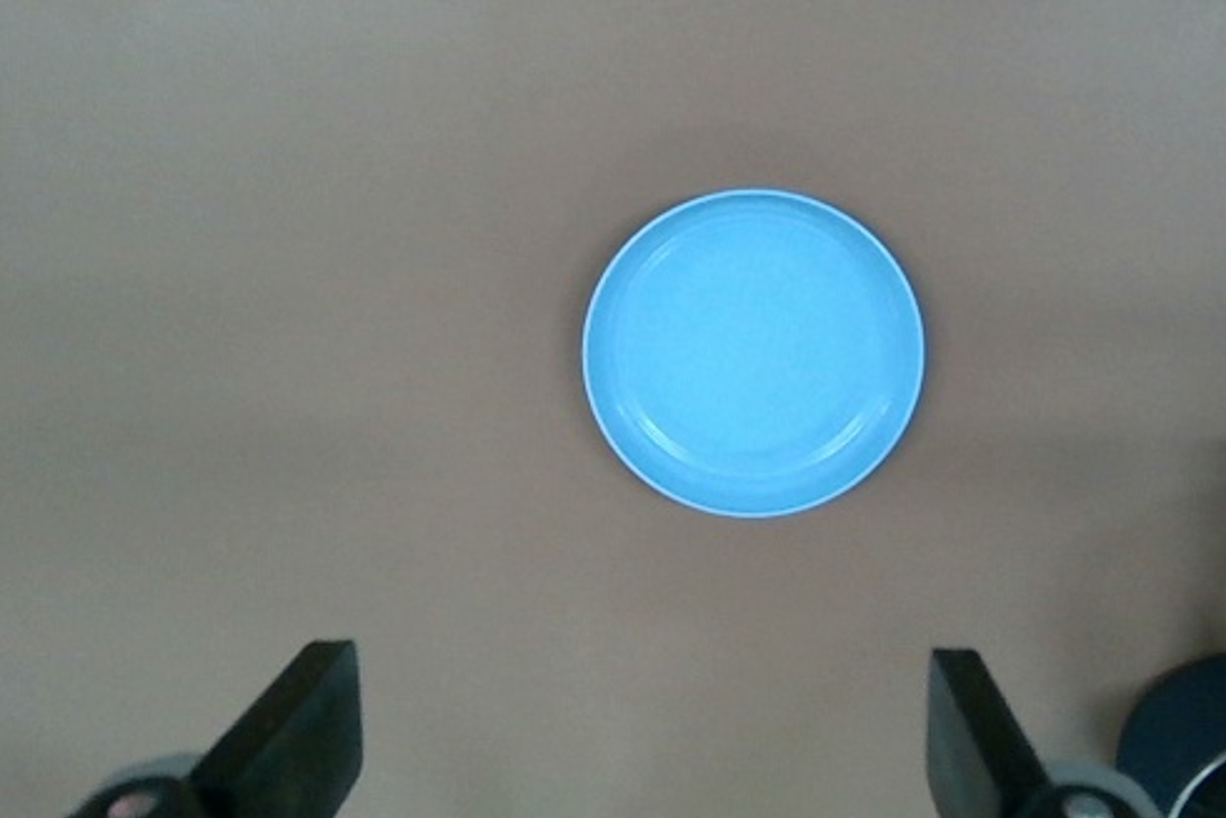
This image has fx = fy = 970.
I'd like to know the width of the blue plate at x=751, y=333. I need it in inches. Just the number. 7.8
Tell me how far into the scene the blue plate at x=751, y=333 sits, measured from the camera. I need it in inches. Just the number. 22.8
